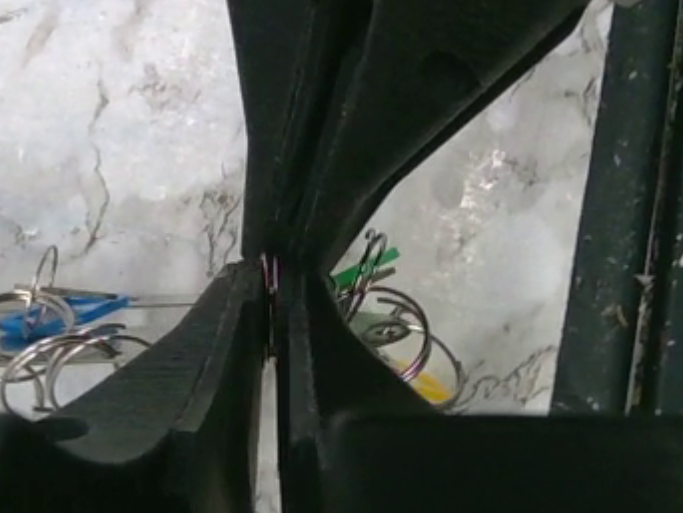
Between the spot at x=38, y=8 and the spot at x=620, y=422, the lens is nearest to the spot at x=620, y=422.
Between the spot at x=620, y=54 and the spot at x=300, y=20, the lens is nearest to the spot at x=300, y=20.
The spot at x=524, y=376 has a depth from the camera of 245 mm.
